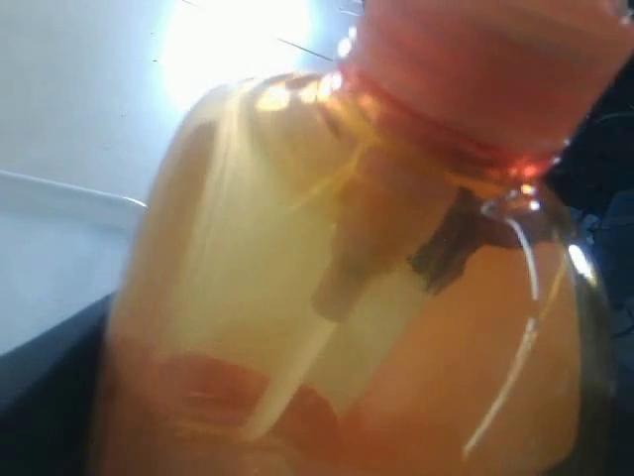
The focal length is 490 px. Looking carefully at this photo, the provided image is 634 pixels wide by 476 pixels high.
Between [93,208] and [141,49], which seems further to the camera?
[141,49]

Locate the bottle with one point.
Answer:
(347,298)

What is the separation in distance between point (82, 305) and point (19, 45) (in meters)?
0.270

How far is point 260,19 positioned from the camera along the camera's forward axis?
2.202 ft

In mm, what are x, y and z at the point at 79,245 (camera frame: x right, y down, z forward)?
(-134, 17, 281)

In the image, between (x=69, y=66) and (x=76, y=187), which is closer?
(x=76, y=187)

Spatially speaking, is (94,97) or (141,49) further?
(141,49)

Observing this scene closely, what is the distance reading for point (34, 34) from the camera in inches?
16.76

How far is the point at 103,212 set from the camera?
305 mm

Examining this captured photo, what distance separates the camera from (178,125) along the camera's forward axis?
1.330 ft

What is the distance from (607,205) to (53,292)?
395 mm

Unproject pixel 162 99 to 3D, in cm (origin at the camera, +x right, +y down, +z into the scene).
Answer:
(-13.2, -10.0, 42.5)

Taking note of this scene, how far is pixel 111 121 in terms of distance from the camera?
1.234 ft

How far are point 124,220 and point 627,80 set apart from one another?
34.8 centimetres

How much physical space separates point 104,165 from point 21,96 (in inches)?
3.52

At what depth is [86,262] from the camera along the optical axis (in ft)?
0.901

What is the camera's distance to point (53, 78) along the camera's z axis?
38.9 centimetres

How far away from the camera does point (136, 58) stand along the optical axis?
459 mm
